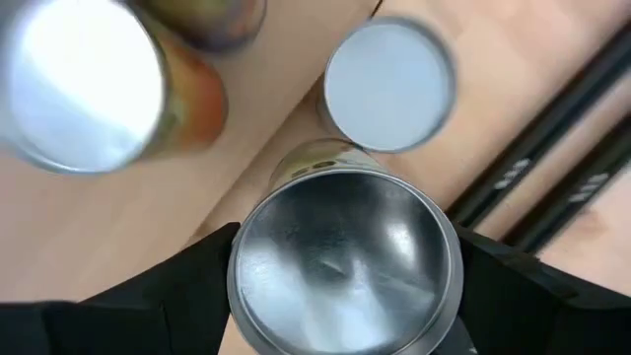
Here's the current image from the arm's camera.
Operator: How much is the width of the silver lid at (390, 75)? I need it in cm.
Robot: 7
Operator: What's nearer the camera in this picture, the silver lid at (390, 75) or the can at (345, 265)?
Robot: can
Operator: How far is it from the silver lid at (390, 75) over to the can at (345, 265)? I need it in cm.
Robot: 11
